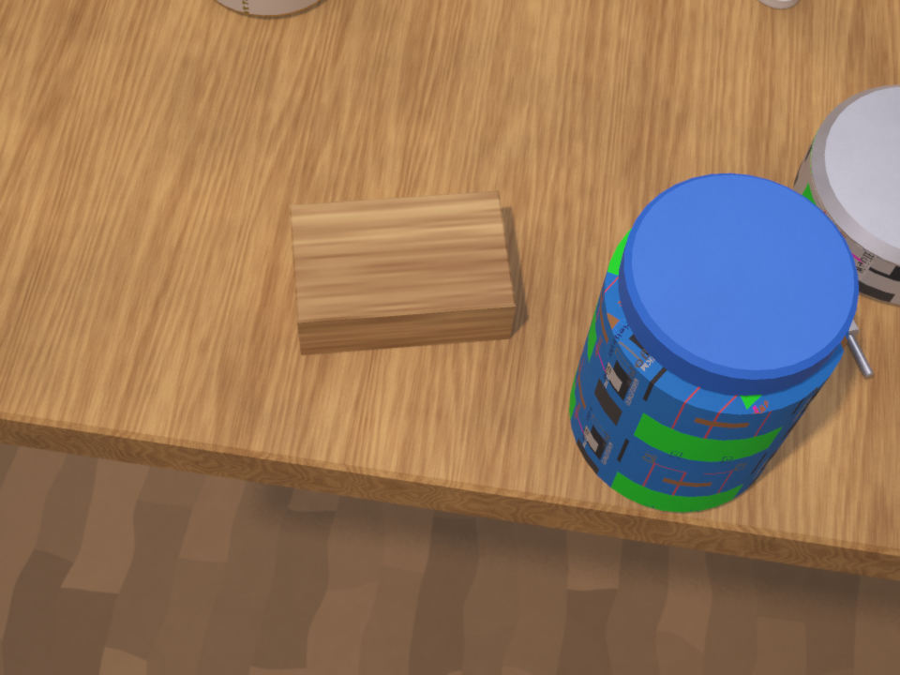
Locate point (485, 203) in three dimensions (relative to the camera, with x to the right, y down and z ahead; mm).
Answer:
(13, -50, 505)

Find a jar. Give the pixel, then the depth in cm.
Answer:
(710,339), 38.7 cm

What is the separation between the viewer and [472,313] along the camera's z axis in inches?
19.23

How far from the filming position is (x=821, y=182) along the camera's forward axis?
510 millimetres

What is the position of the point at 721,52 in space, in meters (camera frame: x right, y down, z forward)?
(0.116, -0.122, 0.577)

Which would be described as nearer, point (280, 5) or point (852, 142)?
point (852, 142)

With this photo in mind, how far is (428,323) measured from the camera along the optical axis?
0.492m

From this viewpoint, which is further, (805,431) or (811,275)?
(805,431)

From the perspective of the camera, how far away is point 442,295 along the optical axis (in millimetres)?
487

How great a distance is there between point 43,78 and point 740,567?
3.474 ft

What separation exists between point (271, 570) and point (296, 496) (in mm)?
85

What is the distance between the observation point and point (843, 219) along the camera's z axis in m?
0.503

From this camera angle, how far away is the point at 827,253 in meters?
0.402

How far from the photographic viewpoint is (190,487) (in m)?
1.446

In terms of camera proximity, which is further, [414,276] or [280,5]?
[280,5]

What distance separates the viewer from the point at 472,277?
491mm

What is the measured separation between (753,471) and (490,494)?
93mm

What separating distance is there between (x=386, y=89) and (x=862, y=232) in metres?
0.199
